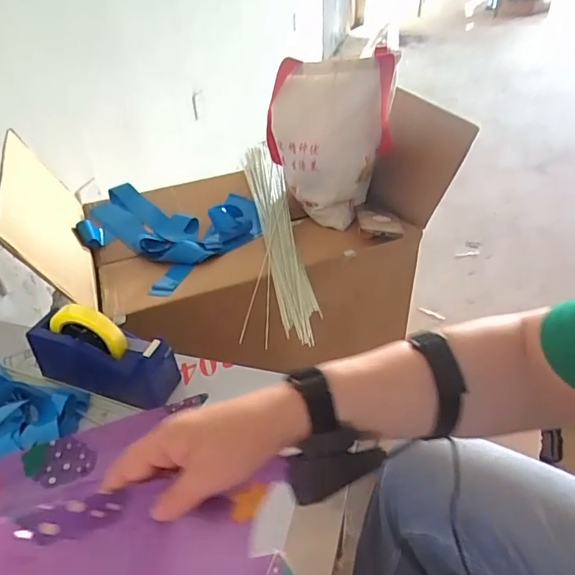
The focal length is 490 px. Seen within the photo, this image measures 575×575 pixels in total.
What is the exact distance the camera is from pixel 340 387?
0.37 metres

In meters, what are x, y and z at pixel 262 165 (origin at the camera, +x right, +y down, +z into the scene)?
(-0.060, -0.292, 1.179)

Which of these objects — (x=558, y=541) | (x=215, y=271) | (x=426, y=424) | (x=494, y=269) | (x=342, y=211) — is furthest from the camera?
(x=494, y=269)

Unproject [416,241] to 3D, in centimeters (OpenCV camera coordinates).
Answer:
(23.7, -8.5, 90.8)

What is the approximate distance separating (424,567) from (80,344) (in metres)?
0.52

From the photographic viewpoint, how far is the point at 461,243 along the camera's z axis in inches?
65.39

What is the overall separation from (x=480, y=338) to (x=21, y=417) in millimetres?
597

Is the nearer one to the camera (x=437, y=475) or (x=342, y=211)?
(x=437, y=475)

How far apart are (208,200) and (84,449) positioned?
2.190 ft

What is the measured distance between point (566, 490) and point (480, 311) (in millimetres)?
1075

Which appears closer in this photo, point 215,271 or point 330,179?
point 215,271

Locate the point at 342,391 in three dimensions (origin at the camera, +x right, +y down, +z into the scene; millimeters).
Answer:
(41, 78, 372)

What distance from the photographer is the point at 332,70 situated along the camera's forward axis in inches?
32.63

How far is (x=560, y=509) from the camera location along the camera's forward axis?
491 millimetres

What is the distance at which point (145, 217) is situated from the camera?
1009 mm

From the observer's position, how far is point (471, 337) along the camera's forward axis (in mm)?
405

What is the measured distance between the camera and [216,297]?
0.82 m

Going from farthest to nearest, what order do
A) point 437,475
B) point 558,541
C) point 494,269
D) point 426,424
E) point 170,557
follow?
1. point 494,269
2. point 437,475
3. point 558,541
4. point 426,424
5. point 170,557

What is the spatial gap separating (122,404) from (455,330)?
0.49m

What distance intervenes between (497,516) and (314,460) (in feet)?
0.89

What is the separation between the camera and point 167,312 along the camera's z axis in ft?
2.64

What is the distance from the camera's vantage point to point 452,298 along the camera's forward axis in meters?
1.53

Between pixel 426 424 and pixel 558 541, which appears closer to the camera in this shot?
pixel 426 424
